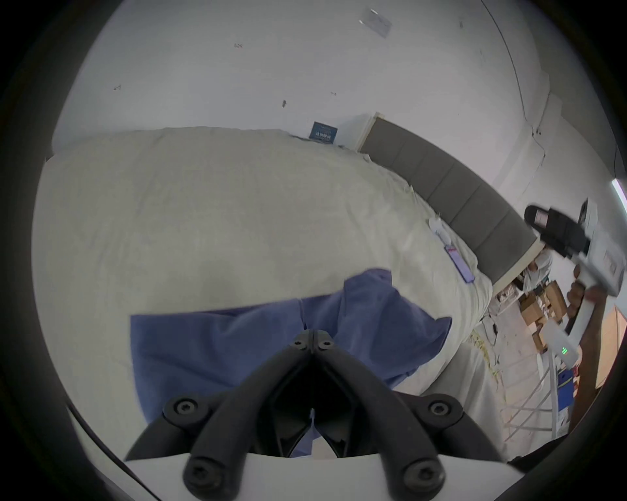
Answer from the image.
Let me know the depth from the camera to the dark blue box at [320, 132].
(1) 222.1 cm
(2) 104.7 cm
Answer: 2
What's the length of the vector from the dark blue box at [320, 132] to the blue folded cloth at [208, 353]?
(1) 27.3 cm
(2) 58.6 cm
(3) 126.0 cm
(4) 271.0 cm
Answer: 3
